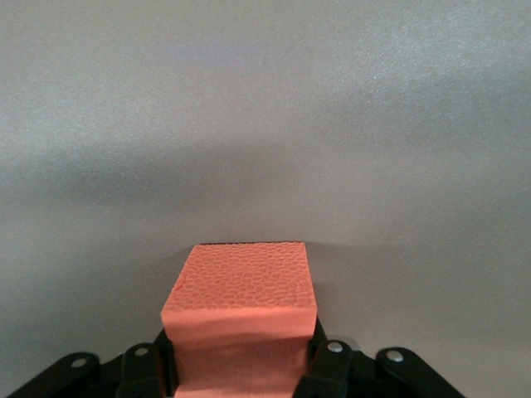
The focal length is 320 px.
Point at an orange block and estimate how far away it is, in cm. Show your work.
Location: (241, 308)
Edge pixels: (163, 320), (315, 320)
Apparent size = 315 − 163 = 152 px
Physical size ≈ 5.5 cm
Distance from the camera = focal length × physical size / apparent size = 320 × 5.5 / 152 = 11.6 cm
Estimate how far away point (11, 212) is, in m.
0.169
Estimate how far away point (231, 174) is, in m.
0.161
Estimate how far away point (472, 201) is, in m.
0.162
